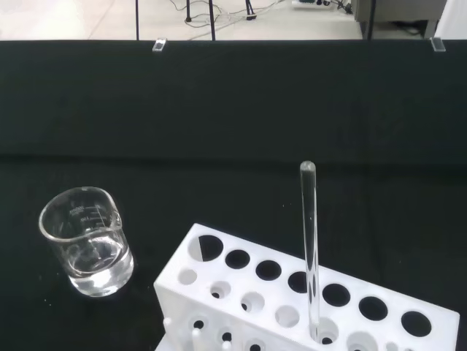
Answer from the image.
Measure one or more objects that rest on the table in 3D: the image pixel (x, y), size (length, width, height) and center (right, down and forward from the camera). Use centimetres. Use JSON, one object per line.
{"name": "glass beaker", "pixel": [82, 226], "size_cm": [6.6, 6.5, 9.6], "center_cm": [-14.2, 6.9, 44.9]}

